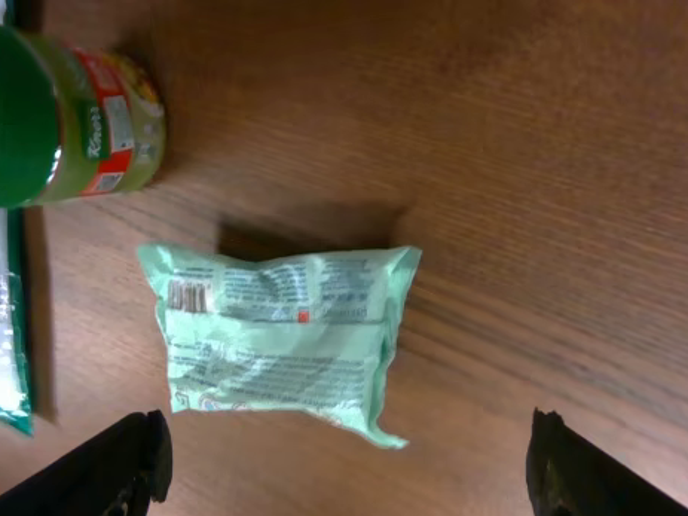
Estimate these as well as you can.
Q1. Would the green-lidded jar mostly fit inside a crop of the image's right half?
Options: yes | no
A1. no

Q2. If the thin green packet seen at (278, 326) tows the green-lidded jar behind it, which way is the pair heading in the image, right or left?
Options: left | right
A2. right

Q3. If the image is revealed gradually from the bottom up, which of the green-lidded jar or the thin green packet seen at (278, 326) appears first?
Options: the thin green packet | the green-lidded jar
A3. the thin green packet

